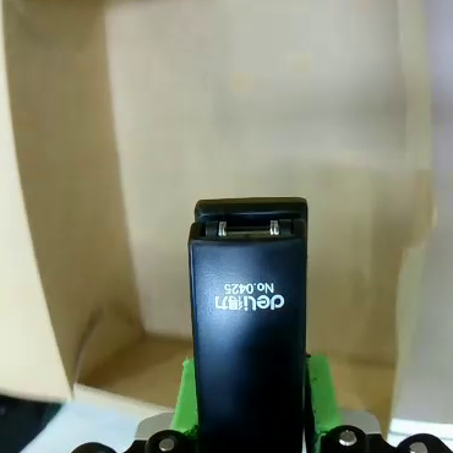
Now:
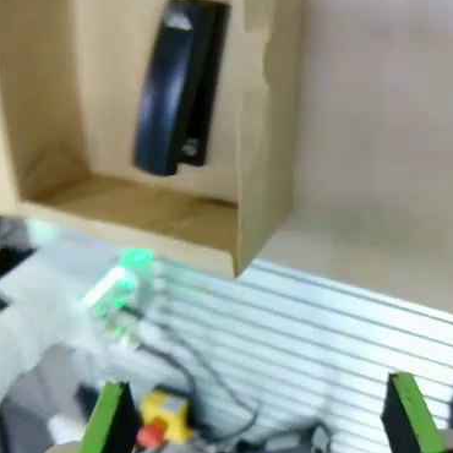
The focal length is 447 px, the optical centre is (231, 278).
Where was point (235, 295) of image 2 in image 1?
hidden
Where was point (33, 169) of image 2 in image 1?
[85, 341]
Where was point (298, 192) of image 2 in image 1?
[405, 338]
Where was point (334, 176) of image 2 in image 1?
[447, 316]
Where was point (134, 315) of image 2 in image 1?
out of view
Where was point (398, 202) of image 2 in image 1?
out of view
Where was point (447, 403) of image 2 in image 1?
out of view
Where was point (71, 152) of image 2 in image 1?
[123, 312]
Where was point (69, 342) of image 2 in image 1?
out of view
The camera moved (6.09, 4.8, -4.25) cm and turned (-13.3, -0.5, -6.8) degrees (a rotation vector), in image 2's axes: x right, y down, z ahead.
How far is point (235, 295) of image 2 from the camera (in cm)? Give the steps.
In image 1: hidden, so can't triangulate
Estimated depth ≈ 56.4 cm
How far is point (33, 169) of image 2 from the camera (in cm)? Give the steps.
In image 1: (85, 341)
Lens distortion: too large to triangulate
Estimated depth ≈ 30.5 cm
